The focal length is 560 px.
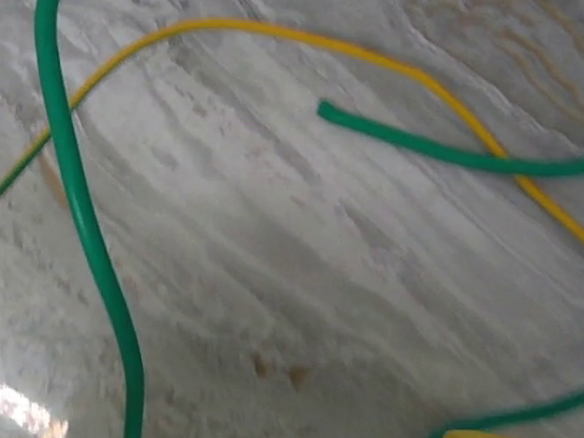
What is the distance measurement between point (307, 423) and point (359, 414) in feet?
0.034

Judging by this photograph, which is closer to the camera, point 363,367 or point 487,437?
point 487,437

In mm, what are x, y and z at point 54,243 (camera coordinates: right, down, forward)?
(-50, 5, 113)

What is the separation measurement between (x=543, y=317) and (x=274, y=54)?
2.95 inches

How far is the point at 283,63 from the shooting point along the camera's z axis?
11.7cm

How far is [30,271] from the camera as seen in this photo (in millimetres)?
113

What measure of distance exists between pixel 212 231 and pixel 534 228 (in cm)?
6.4

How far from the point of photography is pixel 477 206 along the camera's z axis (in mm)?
115

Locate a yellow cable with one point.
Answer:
[317,37]

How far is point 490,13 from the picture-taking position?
118 millimetres

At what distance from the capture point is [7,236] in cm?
11.3

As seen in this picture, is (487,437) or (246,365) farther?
(246,365)

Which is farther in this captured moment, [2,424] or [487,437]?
[2,424]

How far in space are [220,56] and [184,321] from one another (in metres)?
0.055

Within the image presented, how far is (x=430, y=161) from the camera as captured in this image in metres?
0.115

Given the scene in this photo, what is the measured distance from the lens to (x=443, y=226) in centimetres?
11.5

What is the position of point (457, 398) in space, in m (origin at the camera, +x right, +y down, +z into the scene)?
(0.033, 0.036, 0.112)

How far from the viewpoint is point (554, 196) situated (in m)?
0.115
